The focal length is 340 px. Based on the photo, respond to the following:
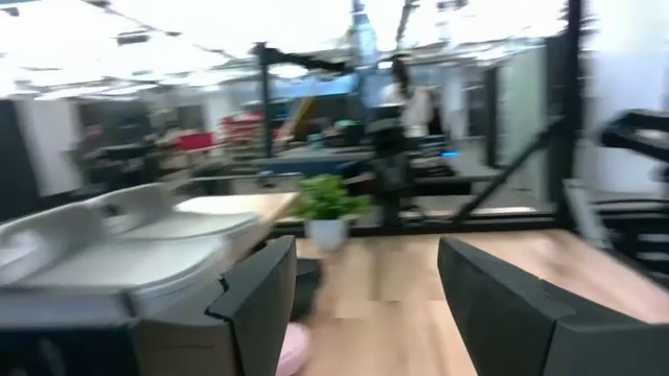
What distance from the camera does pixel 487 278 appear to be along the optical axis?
2.99 inches

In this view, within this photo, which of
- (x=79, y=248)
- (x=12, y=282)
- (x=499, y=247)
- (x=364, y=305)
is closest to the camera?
(x=12, y=282)

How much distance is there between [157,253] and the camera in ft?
0.895

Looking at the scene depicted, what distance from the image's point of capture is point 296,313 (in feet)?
1.570

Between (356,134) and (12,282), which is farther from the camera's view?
(356,134)

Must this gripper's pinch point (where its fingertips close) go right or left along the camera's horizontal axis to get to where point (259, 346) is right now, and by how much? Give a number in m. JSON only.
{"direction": "left", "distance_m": 0.027}

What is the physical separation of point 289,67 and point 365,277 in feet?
3.209

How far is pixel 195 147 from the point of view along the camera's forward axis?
4.773 metres

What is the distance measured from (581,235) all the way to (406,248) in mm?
352

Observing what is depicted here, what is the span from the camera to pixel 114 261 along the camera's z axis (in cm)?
26.8

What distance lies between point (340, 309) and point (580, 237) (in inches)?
20.68

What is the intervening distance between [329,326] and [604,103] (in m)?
4.325

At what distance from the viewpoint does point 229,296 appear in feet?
0.217

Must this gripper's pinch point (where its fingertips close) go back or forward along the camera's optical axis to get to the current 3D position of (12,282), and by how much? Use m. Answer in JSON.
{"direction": "forward", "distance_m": 0.128}

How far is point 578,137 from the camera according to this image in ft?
2.233

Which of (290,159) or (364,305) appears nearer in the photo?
(364,305)

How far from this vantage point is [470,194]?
1041 millimetres

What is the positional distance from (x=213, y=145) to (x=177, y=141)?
48.5cm

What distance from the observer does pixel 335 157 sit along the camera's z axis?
114.8 cm

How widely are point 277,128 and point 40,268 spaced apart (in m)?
1.137

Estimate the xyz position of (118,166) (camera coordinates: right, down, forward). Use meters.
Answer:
(-2.832, -0.323, 4.344)

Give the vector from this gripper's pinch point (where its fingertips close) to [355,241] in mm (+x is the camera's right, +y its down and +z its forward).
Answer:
(32, 95, 656)

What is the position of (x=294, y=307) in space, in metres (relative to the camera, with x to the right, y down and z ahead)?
(-0.061, 0.163, 0.475)

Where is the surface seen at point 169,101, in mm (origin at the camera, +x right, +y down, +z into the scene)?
(-2309, -1237, 4635)

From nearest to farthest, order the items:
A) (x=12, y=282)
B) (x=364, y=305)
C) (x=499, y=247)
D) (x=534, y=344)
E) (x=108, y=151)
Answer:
(x=534, y=344) → (x=12, y=282) → (x=364, y=305) → (x=499, y=247) → (x=108, y=151)

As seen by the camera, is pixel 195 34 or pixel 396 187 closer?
pixel 396 187

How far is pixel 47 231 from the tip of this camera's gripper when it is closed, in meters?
0.306
